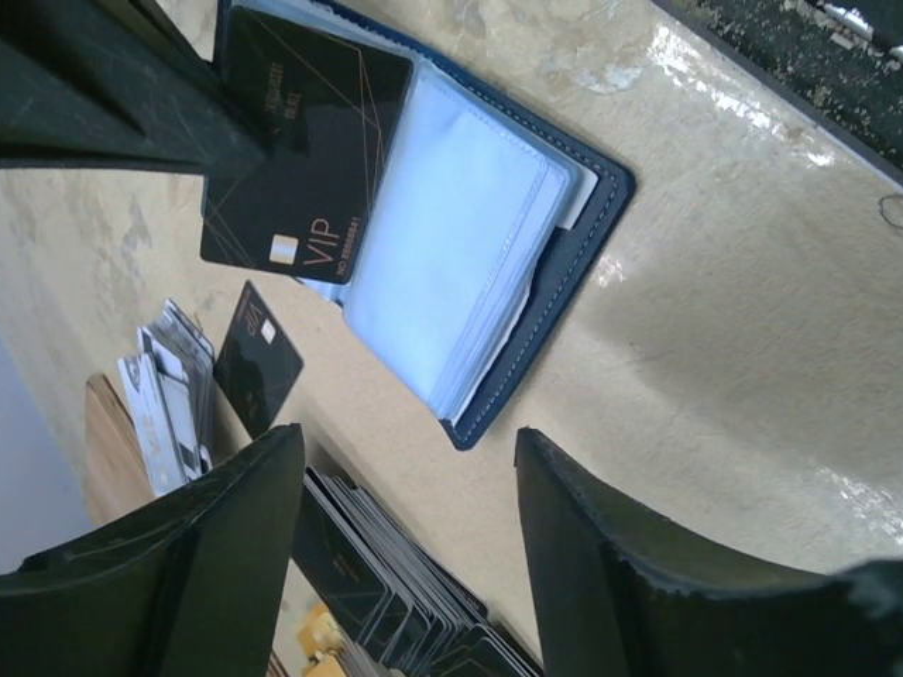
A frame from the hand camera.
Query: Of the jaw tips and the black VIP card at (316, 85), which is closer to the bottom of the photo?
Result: the jaw tips
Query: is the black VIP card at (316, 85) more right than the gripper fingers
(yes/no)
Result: no
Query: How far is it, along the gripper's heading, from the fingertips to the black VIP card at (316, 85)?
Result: roughly 0.095 m
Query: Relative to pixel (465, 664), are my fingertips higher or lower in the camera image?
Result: higher
